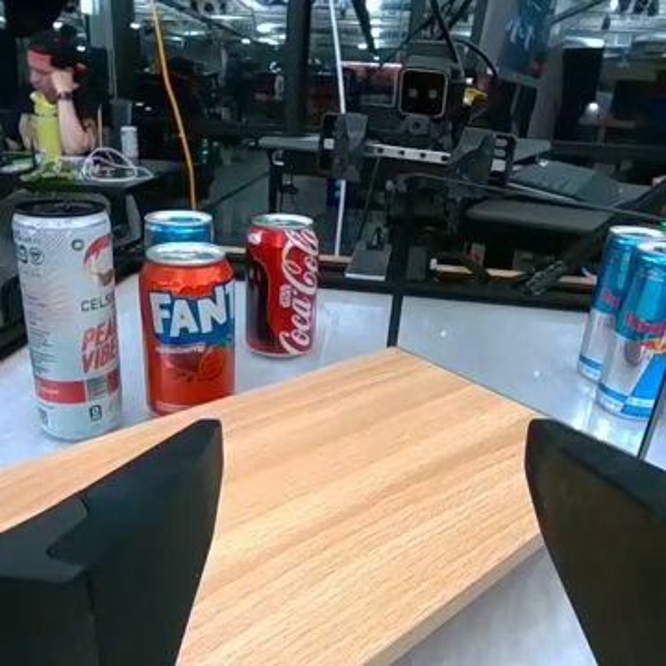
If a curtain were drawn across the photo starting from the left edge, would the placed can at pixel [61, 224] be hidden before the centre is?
yes
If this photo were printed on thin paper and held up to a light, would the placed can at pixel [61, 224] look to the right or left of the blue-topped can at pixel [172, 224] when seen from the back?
right
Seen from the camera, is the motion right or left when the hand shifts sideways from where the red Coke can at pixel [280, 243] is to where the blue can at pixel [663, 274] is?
right
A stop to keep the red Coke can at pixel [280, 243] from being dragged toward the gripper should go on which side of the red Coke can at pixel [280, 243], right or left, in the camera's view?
right
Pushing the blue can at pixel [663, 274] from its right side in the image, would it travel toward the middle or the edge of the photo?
the middle
